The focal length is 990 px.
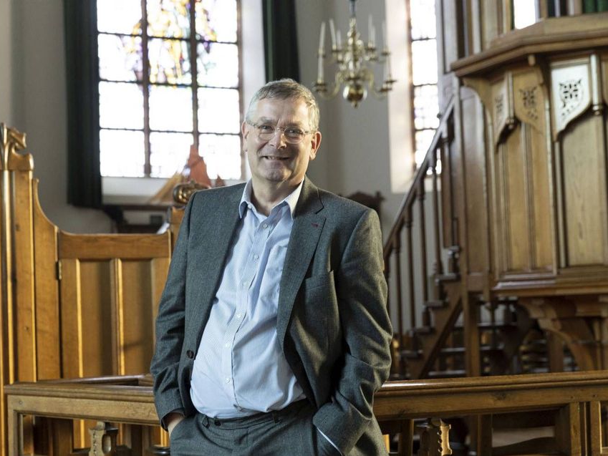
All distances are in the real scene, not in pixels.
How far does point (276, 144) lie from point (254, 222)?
217 millimetres

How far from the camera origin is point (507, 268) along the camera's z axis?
5.96 metres

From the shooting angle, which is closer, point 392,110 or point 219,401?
point 219,401

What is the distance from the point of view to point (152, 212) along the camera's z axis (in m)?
12.4

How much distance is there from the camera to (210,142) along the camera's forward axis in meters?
13.8

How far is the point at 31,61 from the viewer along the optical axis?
39.9 feet

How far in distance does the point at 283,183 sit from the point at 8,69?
10.4 meters

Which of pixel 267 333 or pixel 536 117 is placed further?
pixel 536 117

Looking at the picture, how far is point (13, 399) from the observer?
10.4ft

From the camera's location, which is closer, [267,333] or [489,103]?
[267,333]

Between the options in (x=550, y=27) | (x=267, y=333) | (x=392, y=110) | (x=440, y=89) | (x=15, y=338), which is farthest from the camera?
(x=392, y=110)

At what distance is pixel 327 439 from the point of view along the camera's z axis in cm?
214

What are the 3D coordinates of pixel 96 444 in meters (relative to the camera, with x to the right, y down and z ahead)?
(-0.59, 0.62, 2.85)

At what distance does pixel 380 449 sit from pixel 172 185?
32.2ft

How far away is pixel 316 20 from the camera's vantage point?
1373cm

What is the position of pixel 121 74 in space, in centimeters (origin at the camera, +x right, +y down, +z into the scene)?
(-243, -205, 1325)

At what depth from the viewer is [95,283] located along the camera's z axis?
4.88 m

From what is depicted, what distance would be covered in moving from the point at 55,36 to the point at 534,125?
26.8 feet

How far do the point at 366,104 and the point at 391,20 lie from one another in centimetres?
117

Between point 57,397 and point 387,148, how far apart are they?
10.5 m

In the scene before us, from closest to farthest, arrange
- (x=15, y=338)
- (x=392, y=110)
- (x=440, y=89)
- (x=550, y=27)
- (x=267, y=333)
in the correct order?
(x=267, y=333) → (x=15, y=338) → (x=550, y=27) → (x=440, y=89) → (x=392, y=110)

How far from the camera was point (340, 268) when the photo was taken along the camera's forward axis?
7.40 ft

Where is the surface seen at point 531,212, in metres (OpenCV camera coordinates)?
(1.33, -0.09, 5.78)
